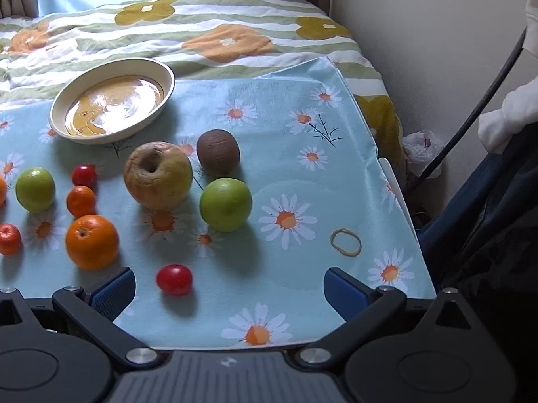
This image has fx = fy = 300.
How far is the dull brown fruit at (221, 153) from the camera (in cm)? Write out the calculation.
Actual size ≈ 4.8 cm
Edge pixels: (198, 158), (239, 151)
Size in the image = √((239 − 198)² + (158 − 151)²) = 42 px
Depth = focal length × actual size ÷ size in the image = 300 × 4.8 ÷ 42 = 34.3 cm
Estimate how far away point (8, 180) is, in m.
0.351
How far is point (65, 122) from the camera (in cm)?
39.6
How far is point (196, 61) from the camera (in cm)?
77.1
